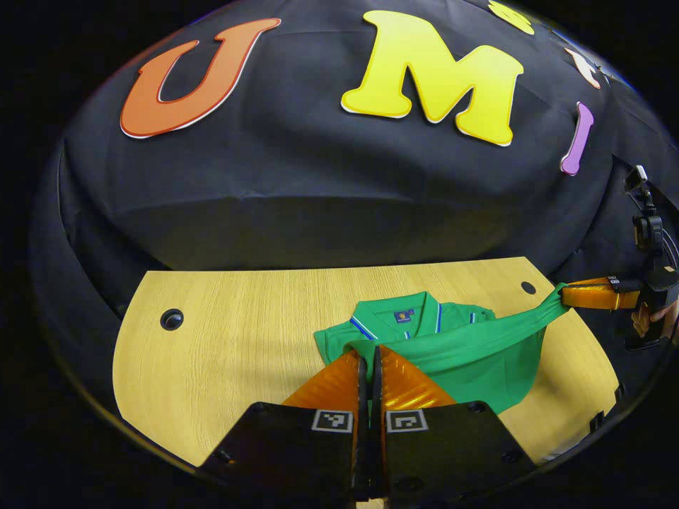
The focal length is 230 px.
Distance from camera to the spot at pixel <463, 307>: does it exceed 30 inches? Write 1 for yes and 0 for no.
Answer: 0
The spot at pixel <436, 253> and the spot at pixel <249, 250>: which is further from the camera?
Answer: Ranking the spot at pixel <436, 253> and the spot at pixel <249, 250> by depth, the farther comes out as the spot at pixel <436, 253>.
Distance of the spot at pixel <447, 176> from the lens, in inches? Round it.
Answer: Relative to the camera, the spot at pixel <447, 176> sits at a depth of 13 inches.
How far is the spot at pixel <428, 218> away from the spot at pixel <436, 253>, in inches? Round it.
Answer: The segment joining the spot at pixel <428, 218> and the spot at pixel <436, 253> has a length of 5 inches.
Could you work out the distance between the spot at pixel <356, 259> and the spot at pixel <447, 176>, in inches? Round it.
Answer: Between the spot at pixel <356, 259> and the spot at pixel <447, 176>, the distance is 10 inches.
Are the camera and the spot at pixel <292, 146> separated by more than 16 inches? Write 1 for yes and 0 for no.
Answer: 0
